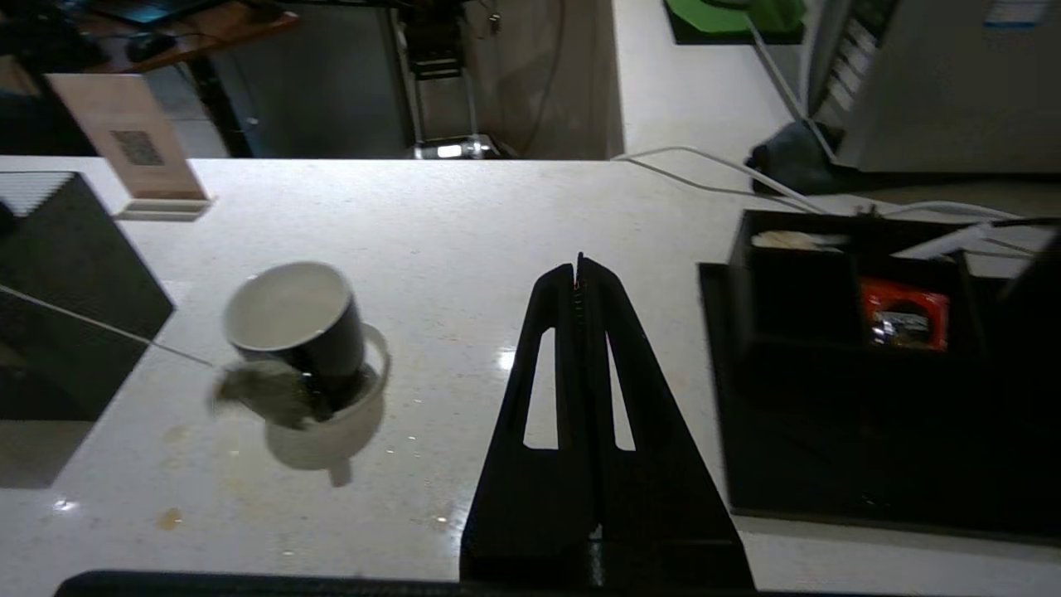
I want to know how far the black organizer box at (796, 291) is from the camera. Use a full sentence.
Measured from the camera, the black organizer box at (796, 291) is 41.1 centimetres away.
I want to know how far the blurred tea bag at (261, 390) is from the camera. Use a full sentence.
Measured from the camera, the blurred tea bag at (261, 390) is 38.0 centimetres away.
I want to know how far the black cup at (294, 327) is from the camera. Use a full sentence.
Measured from the camera, the black cup at (294, 327) is 36.7 centimetres away.
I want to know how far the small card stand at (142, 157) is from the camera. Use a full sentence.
Measured from the camera, the small card stand at (142, 157) is 60.5 centimetres away.
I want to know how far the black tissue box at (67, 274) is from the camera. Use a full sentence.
Measured from the camera, the black tissue box at (67, 274) is 40.8 centimetres away.
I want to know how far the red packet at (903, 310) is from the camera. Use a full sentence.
Measured from the camera, the red packet at (903, 310) is 39.6 centimetres away.
